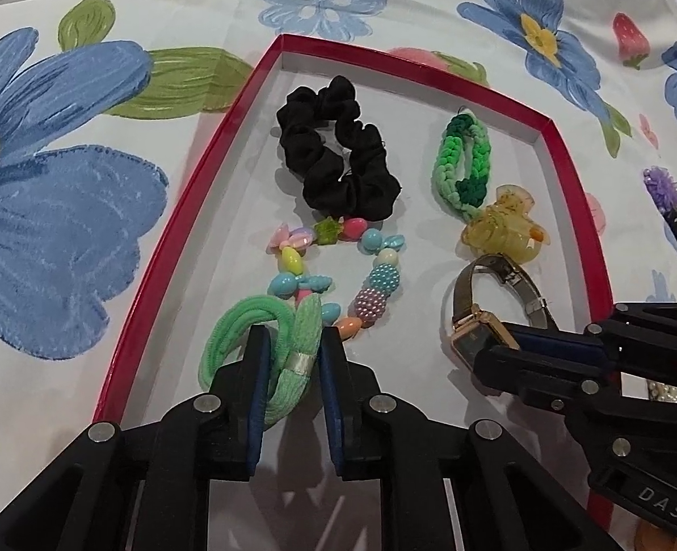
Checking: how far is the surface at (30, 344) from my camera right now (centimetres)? 9.3
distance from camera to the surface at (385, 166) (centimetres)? 16.9
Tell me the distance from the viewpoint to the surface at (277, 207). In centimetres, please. 15.3
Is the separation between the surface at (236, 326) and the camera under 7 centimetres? no
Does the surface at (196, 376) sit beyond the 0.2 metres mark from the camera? no
